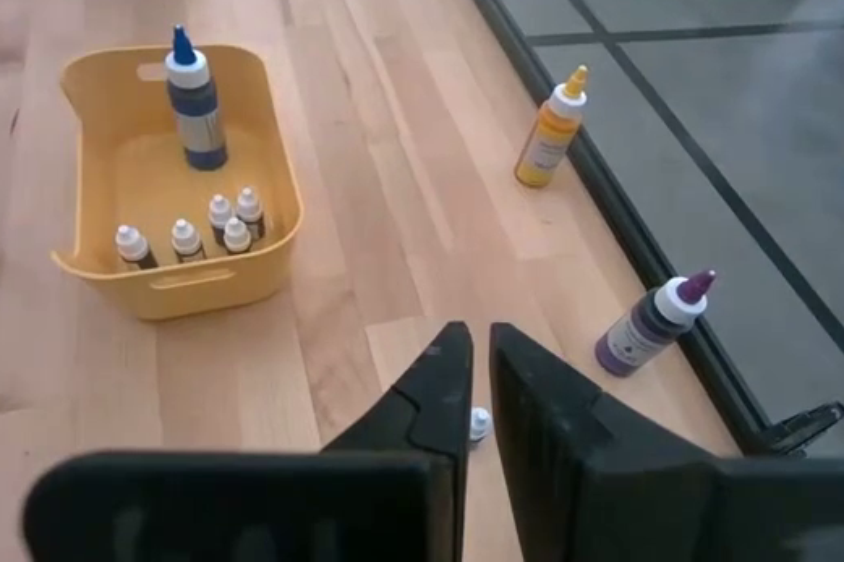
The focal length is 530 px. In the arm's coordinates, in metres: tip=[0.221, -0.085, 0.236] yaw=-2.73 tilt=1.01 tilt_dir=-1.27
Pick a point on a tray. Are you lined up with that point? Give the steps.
Tray: at (182, 191)
Going straight down, the gripper lands at: (367, 551)
Gap right in the picture ≈ -0.165 m
Gap up in the picture ≈ 0.251 m
Picture right, in the arm's axes = (cos(yaw), sin(yaw)) = (cos(-2.73), sin(-2.73)) = (-0.916, -0.400)
Picture up, in the arm's axes = (-sin(yaw), cos(yaw)) = (0.400, -0.916)
Move = gap right × picture right + gap up × picture up = -0.165 × (-0.916, -0.400) + 0.251 × (0.400, -0.916) = (0.252, -0.164) m
New position = tip + move = (0.221, -0.085) + (0.252, -0.164) = (0.473, -0.249) m
Distance to move = √(0.252² + (-0.164)²) = 0.301 m
Lined up (within 0.02 m)? 0.301 ≥ 0.02, so no
